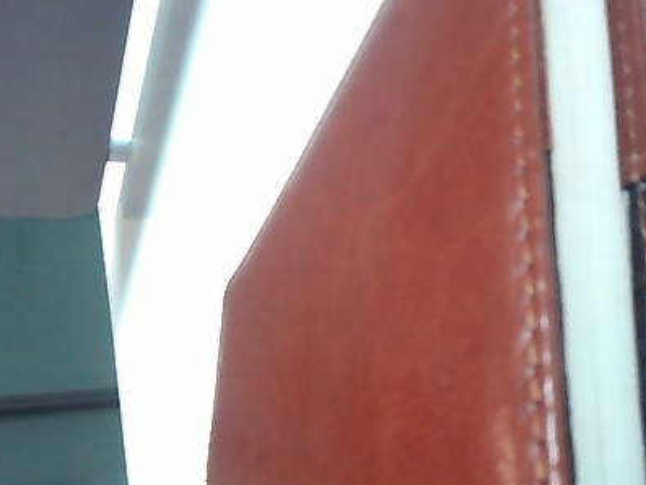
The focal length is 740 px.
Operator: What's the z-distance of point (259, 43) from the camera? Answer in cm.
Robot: Maybe 39.1cm.
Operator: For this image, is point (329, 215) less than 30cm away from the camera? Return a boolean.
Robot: True
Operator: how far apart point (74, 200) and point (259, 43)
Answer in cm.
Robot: About 44.2cm, straight-line.
